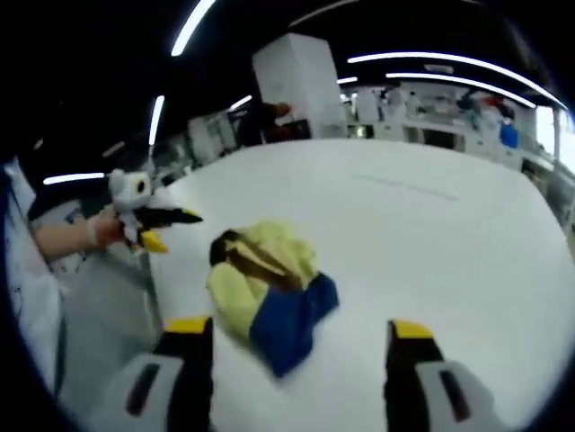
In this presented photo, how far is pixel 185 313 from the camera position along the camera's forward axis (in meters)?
0.238

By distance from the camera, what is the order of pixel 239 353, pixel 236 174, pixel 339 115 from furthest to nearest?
pixel 339 115
pixel 236 174
pixel 239 353

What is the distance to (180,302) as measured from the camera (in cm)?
25.9

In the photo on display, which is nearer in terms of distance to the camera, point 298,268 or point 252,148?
point 298,268

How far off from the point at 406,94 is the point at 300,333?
6649mm

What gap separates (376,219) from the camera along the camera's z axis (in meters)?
0.327

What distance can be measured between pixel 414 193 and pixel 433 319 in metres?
0.318

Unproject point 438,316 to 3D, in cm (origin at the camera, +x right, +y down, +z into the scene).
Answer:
(16.3, 9.5, 15.3)

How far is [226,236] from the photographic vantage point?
27.0cm

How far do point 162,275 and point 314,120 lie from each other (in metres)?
2.905

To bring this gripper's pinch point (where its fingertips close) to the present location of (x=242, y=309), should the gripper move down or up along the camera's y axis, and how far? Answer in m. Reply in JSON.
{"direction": "down", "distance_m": 0.023}

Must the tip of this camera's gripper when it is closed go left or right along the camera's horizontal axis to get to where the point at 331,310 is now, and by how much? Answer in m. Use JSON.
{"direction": "right", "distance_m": 0.031}

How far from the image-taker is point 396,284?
208 mm

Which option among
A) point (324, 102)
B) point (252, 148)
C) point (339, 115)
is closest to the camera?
point (252, 148)

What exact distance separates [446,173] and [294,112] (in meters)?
2.782

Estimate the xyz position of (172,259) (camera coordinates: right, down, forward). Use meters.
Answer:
(-0.288, 0.063, 0.372)

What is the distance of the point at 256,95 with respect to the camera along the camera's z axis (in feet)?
9.159

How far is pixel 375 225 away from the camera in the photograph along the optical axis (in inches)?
12.34

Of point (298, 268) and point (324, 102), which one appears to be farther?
point (324, 102)

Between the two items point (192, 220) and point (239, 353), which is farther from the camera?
point (192, 220)

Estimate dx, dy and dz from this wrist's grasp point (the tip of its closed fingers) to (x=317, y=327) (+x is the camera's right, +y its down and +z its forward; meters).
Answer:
(0.013, 0.050, 0.064)

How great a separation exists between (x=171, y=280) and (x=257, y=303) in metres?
0.251

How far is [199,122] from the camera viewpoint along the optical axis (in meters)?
4.624

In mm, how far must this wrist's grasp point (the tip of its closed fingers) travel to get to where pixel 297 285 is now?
82

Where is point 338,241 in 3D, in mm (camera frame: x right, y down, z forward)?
(69, 15, 303)

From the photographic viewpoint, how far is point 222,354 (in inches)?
7.05

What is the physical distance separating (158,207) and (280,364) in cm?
35.4
